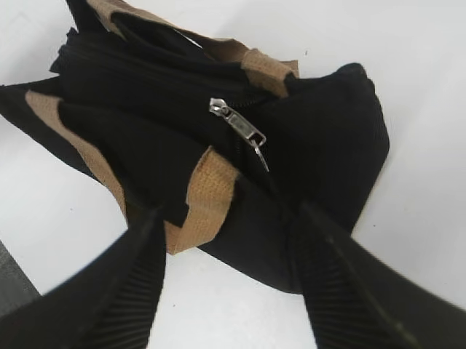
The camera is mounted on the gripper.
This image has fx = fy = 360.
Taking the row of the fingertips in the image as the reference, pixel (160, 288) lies below it.
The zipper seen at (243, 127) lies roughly 8cm from the fingertips.
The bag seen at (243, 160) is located 8cm from the end effector's fingertips.
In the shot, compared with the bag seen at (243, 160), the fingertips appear lower.
